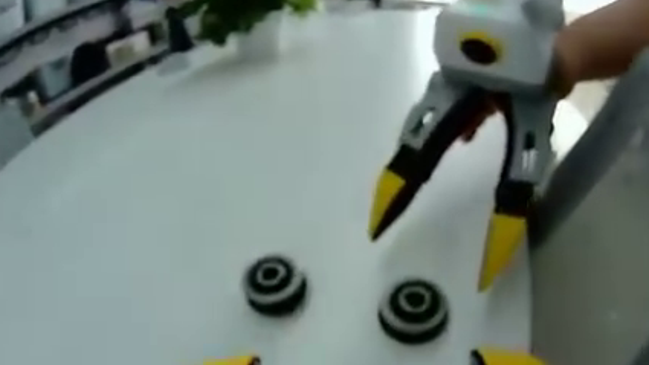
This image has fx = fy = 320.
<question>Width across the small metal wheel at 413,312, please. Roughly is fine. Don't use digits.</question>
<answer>Forty-one millimetres.</answer>
